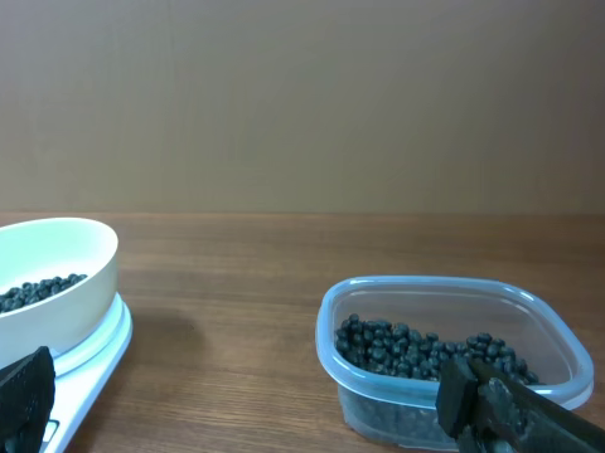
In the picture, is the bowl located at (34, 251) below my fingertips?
No.
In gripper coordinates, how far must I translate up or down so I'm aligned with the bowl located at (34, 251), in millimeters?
In the gripper's frame, the vertical correction needed to align with the bowl located at (34, 251) is 121 mm down.
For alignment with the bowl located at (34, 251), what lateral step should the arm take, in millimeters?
Should be 221 mm to the left.
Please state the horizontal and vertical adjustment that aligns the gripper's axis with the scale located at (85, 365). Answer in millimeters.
Move the gripper 137 mm to the left and 168 mm down.
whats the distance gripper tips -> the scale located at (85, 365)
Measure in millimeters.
Looks like 281 mm.
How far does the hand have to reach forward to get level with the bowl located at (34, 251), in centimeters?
28.7 cm forward.
